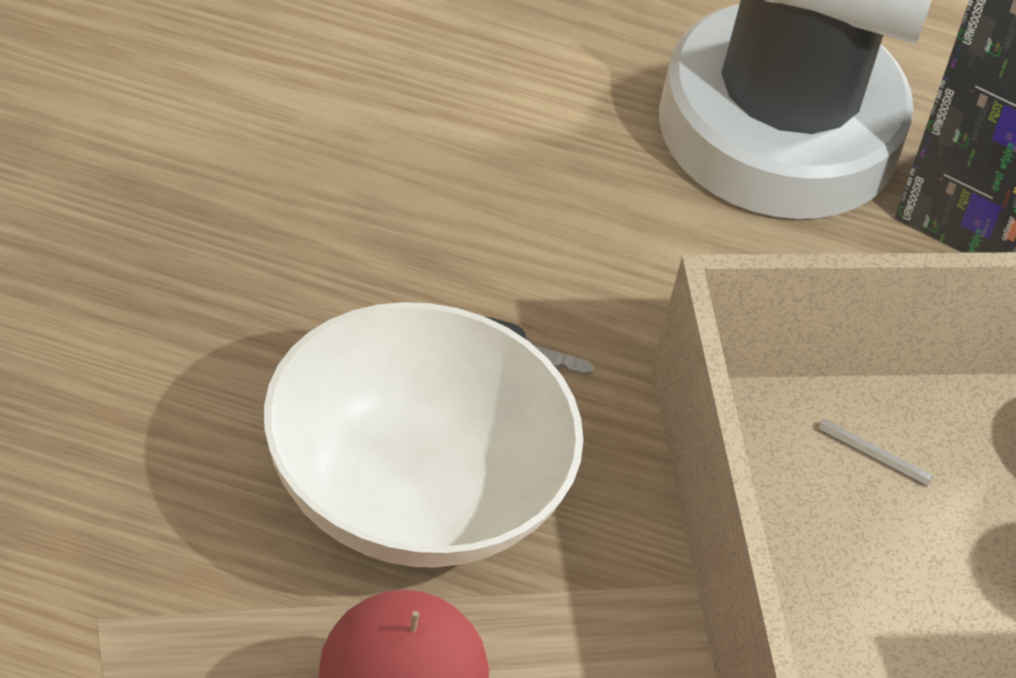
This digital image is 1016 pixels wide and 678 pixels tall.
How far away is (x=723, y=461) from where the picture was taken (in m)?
1.262

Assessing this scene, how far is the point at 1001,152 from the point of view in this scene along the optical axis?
4.600ft

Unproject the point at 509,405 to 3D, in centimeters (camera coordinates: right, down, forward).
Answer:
(0.1, 2.8, 133.1)

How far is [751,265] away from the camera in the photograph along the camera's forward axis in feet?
4.349

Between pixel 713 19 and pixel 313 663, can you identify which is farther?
pixel 713 19

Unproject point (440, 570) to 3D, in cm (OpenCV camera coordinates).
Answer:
(-2.8, 9.5, 129.3)

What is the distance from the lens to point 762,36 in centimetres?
140.9

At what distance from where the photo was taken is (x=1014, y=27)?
53.26 inches

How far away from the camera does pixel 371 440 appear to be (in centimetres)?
132.7

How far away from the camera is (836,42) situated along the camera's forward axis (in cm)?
139.6

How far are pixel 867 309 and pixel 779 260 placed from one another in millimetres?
52

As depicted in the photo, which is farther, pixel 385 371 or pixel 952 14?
pixel 952 14

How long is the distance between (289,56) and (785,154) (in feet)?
0.781

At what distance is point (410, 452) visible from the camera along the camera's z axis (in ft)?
4.351

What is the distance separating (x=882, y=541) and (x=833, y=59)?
0.732 feet

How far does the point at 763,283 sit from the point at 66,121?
0.332 m

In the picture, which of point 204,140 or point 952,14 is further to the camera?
point 952,14

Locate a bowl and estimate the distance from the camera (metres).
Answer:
(422,433), 1.334 metres
